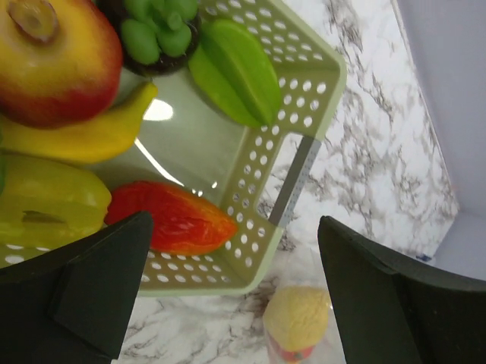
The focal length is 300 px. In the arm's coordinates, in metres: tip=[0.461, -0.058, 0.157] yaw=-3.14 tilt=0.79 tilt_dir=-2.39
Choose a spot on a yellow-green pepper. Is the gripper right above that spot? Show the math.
Yellow-green pepper: at (45, 208)
Where the gripper would land: (144, 163)
Error right in the image ≈ -0.075 m
Error up in the image ≈ -0.004 m
Image right, in the arm's axes = (cos(yaw), sin(yaw)) = (cos(-3.14), sin(-3.14)) = (-1.000, -0.002)
Image up, in the arm's axes = (-sin(yaw), cos(yaw)) = (0.002, -1.000)
Move = error right × image right + error up × image up = -0.075 × (-1.000, -0.002) + (-0.004) × (0.002, -1.000) = (0.075, 0.004) m
Target = tip + move = (0.461, -0.058) + (0.075, 0.004) = (0.536, -0.054) m
Length of the move = √(0.075² + 0.004²) = 0.075 m
Lined up (within 0.02 m)? 0.075 ≥ 0.02, so no
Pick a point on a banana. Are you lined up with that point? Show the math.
Banana: at (83, 136)
Where the gripper would land: (144, 163)
Error right in the image ≈ -0.046 m
Error up in the image ≈ 0.033 m
Image right, in the arm's axes = (cos(yaw), sin(yaw)) = (cos(-3.14), sin(-3.14)) = (-1.000, -0.002)
Image up, in the arm's axes = (-sin(yaw), cos(yaw)) = (0.002, -1.000)
Move = error right × image right + error up × image up = -0.046 × (-1.000, -0.002) + 0.033 × (0.002, -1.000) = (0.046, -0.033) m
Target = tip + move = (0.461, -0.058) + (0.046, -0.033) = (0.507, -0.091) m
Length of the move = √(0.046² + (-0.033)²) = 0.057 m
Lined up (within 0.02 m)? 0.057 ≥ 0.02, so no
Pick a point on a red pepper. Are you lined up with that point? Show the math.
Red pepper: at (175, 220)
Where the gripper would land: (144, 163)
Error right in the image ≈ 0.003 m
Error up in the image ≈ -0.035 m
Image right, in the arm's axes = (cos(yaw), sin(yaw)) = (cos(-3.14), sin(-3.14)) = (-1.000, -0.002)
Image up, in the arm's axes = (-sin(yaw), cos(yaw)) = (0.002, -1.000)
Move = error right × image right + error up × image up = 0.003 × (-1.000, -0.002) + (-0.035) × (0.002, -1.000) = (-0.003, 0.035) m
Target = tip + move = (0.461, -0.058) + (-0.003, 0.035) = (0.458, -0.023) m
Length of the move = √((-0.003)² + 0.035²) = 0.035 m
Lined up (within 0.02 m)? 0.035 ≥ 0.02, so no
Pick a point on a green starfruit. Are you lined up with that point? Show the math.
Green starfruit: at (235, 76)
Where the gripper would land: (144, 163)
Error right in the image ≈ 0.062 m
Error up in the image ≈ 0.068 m
Image right, in the arm's axes = (cos(yaw), sin(yaw)) = (cos(-3.14), sin(-3.14)) = (-1.000, -0.002)
Image up, in the arm's axes = (-sin(yaw), cos(yaw)) = (0.002, -1.000)
Move = error right × image right + error up × image up = 0.062 × (-1.000, -0.002) + 0.068 × (0.002, -1.000) = (-0.062, -0.068) m
Target = tip + move = (0.461, -0.058) + (-0.062, -0.068) = (0.399, -0.126) m
Length of the move = √((-0.062)² + (-0.068)²) = 0.092 m
Lined up (within 0.02 m)? 0.092 ≥ 0.02, so no
